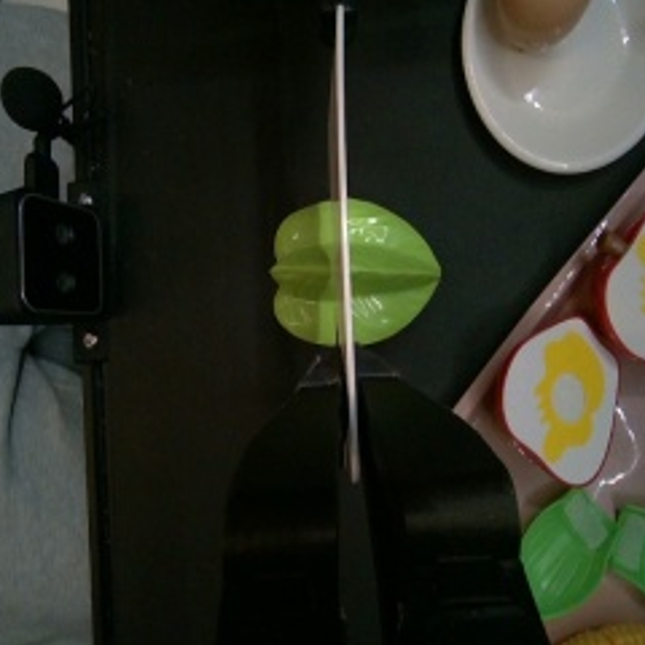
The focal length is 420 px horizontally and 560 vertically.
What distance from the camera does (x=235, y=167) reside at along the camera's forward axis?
23.4 cm

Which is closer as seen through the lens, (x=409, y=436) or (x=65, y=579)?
(x=409, y=436)

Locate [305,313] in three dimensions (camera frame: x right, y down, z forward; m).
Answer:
(-0.008, -0.003, 0.200)

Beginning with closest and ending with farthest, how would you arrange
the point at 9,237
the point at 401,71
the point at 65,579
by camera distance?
the point at 9,237 → the point at 401,71 → the point at 65,579

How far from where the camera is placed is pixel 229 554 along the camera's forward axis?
2.82 inches

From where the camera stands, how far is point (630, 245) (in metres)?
0.18

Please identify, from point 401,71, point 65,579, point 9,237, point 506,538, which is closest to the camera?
point 506,538

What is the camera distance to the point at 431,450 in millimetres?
82

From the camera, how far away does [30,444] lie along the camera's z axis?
0.36m

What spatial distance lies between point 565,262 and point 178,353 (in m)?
0.21

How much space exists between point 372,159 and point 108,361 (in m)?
0.17

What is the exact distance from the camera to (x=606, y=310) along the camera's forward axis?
0.604 feet

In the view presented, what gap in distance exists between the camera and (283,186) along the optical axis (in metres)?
0.23

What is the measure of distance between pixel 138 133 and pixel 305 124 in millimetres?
96

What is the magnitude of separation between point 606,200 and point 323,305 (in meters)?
0.15

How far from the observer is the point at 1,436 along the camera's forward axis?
0.36 meters

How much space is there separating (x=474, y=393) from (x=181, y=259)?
16.4cm

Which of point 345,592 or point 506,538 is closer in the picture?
point 506,538

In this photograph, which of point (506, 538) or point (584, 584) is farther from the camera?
point (584, 584)

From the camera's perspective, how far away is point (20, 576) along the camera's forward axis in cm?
35.2

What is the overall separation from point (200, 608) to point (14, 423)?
254 mm

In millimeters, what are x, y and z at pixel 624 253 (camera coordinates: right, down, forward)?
(134, -23, 184)

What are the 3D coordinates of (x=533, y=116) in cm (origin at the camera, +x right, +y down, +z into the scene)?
(11.0, -8.0, 21.7)
